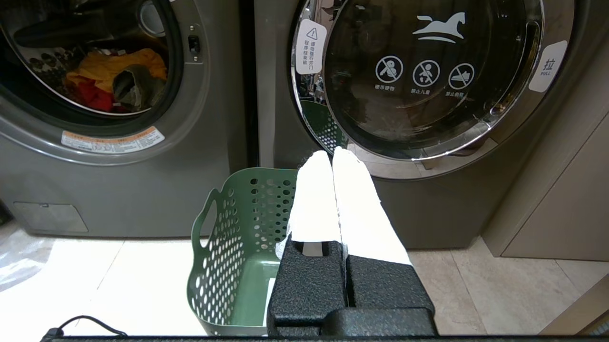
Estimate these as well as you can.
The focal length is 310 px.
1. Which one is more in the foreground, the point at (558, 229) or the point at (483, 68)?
Going with the point at (483, 68).
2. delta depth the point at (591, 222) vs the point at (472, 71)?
The gap is 253 mm.
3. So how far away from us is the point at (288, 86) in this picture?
Looks like 632 mm.
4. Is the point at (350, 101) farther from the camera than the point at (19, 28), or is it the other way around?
I think the point at (19, 28).
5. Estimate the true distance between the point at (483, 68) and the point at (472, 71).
~22 mm
